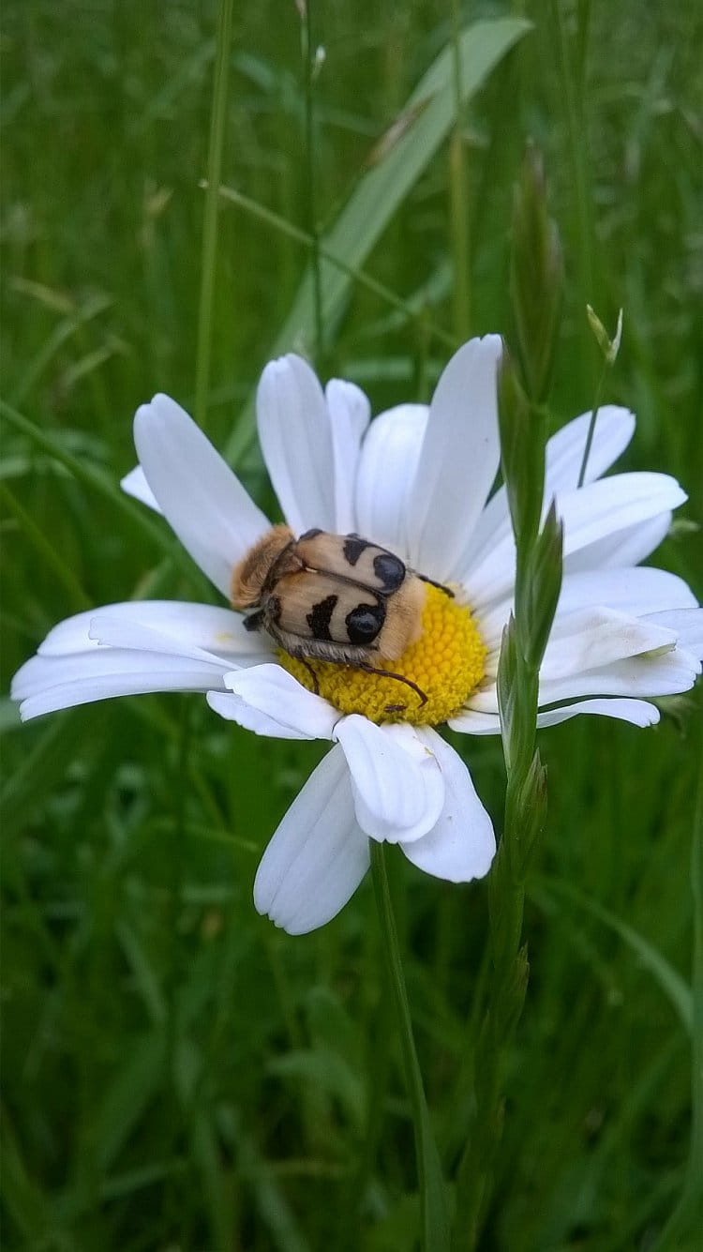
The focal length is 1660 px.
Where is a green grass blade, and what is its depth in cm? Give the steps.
Position in the image: (388, 187)
Opposite edges: (227, 453), (504, 18)
Apparent size = √((504 − 227)² + (453 − 18)²) = 516 px
Physical size ≈ 4.8 cm
Depth = focal length × physical size / apparent size = 1660 × 4.8 / 516 = 15.4 cm
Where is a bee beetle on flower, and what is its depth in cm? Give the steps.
Position in the image: (332, 601)
Opposite edges: (239, 564), (422, 631)
Apparent size = √((422 − 239)² + (631 − 564)²) = 195 px
Physical size ≈ 1.4 cm
Depth = focal length × physical size / apparent size = 1660 × 1.4 / 195 = 11.9 cm
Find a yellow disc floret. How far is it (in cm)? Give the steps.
Position in the image: (418, 662)
Opposite edges: (310, 690), (483, 647)
Apparent size = √((483 − 310)² + (690 − 647)²) = 178 px
Physical size ≈ 1.3 cm
Depth = focal length × physical size / apparent size = 1660 × 1.3 / 178 = 12.1 cm
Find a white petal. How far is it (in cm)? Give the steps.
Position in the image: (456, 460)
Opposite edges: (433, 578), (488, 335)
Apparent size = √((488 − 433)² + (578 − 335)²) = 249 px
Physical size ≈ 1.9 cm
Depth = focal length × physical size / apparent size = 1660 × 1.9 / 249 = 12.7 cm
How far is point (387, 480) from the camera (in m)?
0.14
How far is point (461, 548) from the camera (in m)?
0.13
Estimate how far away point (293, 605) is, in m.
0.12
